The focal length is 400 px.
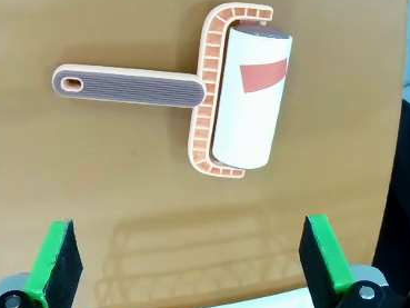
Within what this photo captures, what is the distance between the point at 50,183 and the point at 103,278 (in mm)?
119

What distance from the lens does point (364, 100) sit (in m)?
0.35

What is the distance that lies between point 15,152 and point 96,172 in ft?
0.23

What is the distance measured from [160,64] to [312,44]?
0.13 m

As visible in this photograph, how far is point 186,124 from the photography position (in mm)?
329

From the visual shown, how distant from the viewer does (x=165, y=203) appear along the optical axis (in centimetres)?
35.9

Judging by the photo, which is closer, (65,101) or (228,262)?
(65,101)

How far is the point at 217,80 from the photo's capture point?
0.28 metres

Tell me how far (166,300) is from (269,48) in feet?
0.95

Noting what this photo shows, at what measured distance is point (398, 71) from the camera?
34.3cm

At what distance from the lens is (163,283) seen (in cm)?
40.2

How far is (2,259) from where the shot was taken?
0.36m

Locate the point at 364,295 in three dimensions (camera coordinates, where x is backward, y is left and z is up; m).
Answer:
(-0.099, -0.043, -0.039)

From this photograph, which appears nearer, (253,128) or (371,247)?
(253,128)

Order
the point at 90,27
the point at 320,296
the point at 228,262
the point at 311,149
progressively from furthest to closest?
the point at 228,262
the point at 311,149
the point at 90,27
the point at 320,296

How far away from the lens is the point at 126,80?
277 millimetres

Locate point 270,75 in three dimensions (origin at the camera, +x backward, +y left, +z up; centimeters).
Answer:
(-26.9, -4.5, 5.3)
